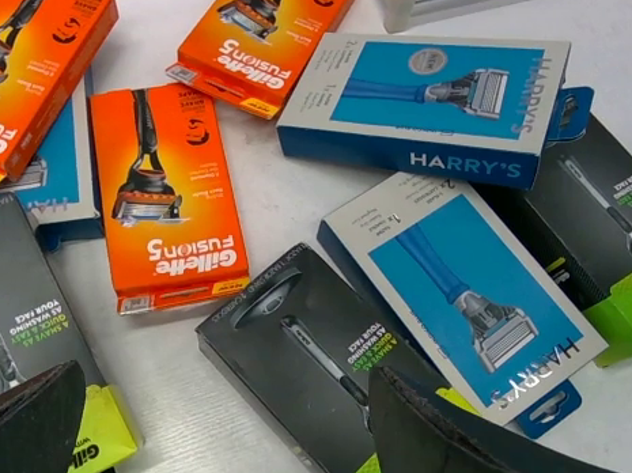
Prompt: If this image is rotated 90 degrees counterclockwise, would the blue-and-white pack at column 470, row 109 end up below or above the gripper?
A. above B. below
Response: A

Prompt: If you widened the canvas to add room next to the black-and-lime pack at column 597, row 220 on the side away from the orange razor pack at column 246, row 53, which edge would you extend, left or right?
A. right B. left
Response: A

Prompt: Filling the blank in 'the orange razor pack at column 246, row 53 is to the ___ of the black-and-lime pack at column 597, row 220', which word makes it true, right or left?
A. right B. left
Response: B

